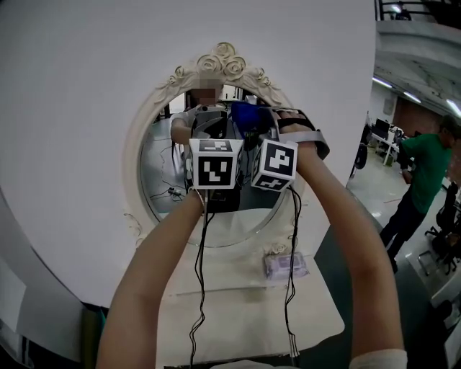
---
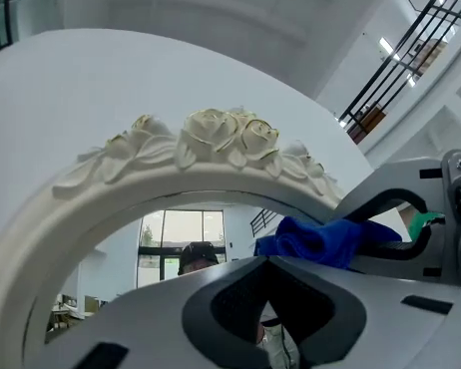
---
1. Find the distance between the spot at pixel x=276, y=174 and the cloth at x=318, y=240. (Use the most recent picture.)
7.9 centimeters
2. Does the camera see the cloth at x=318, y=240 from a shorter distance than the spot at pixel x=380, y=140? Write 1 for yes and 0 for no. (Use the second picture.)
1
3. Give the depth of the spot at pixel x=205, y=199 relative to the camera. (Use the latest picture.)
17.1 centimeters
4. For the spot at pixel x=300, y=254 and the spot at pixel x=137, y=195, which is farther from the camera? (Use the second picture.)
The spot at pixel x=137, y=195
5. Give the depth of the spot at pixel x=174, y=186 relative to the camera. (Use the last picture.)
14.2 centimeters
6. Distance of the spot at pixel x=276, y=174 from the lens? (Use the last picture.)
14.9 centimeters
